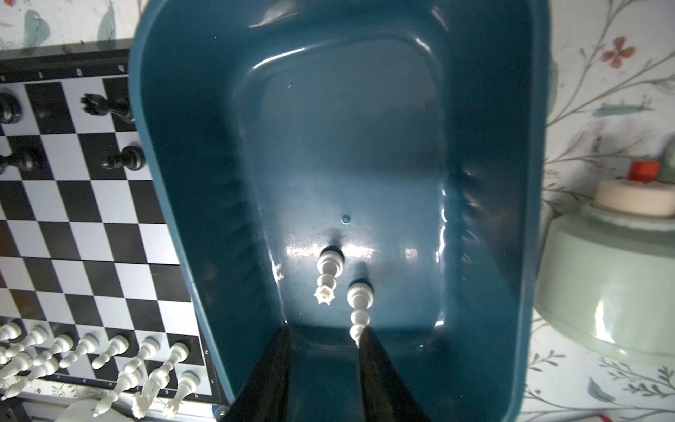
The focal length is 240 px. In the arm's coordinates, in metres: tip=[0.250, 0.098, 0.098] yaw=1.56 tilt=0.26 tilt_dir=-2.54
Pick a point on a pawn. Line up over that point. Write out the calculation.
Pawn: at (118, 346)
Spot straight below the gripper: (341, 247)
Offset right in the image ≈ -0.198 m
Offset up in the image ≈ -0.096 m
Image right, in the arm's axes = (cos(yaw), sin(yaw)) = (cos(1.56), sin(1.56)) = (0.011, 1.000)
Image up, in the arm's axes = (-sin(yaw), cos(yaw)) = (-1.000, 0.011)
Move = offset right * image right + offset up * image up = -0.198 * (0.011, 1.000) + (-0.096) * (-1.000, 0.011) = (0.094, -0.199) m
Goal = tip + move = (0.250, 0.098) + (0.094, -0.199) = (0.344, -0.101) m
Length of the move = sqrt(0.094^2 + (-0.199)^2) = 0.220 m
Lined up before moving (within 0.02 m)? 0.220 >= 0.02, so no
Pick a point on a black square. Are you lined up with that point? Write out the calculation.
Black square: at (45, 94)
Spot straight below the gripper: (341, 247)
Offset right in the image ≈ -0.205 m
Offset up in the image ≈ 0.101 m
Image right, in the arm's axes = (cos(yaw), sin(yaw)) = (cos(1.56), sin(1.56)) = (0.011, 1.000)
Image up, in the arm's axes = (-sin(yaw), cos(yaw)) = (-1.000, 0.011)
Move = offset right * image right + offset up * image up = -0.205 * (0.011, 1.000) + 0.101 * (-1.000, 0.011) = (-0.103, -0.204) m
Goal = tip + move = (0.250, 0.098) + (-0.103, -0.204) = (0.147, -0.106) m
Length of the move = sqrt((-0.103)^2 + (-0.204)^2) = 0.229 m
Lined up (within 0.02 m)? 0.229 >= 0.02, so no
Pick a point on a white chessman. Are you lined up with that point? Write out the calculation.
White chessman: at (188, 381)
Spot straight below the gripper: (341, 247)
Offset right in the image ≈ -0.135 m
Offset up in the image ≈ -0.125 m
Image right, in the arm's axes = (cos(yaw), sin(yaw)) = (cos(1.56), sin(1.56)) = (0.011, 1.000)
Image up, in the arm's axes = (-sin(yaw), cos(yaw)) = (-1.000, 0.011)
Move = offset right * image right + offset up * image up = -0.135 * (0.011, 1.000) + (-0.125) * (-1.000, 0.011) = (0.124, -0.136) m
Goal = tip + move = (0.250, 0.098) + (0.124, -0.136) = (0.374, -0.038) m
Length of the move = sqrt(0.124^2 + (-0.136)^2) = 0.184 m
Lined up (within 0.02 m)? 0.184 >= 0.02, so no
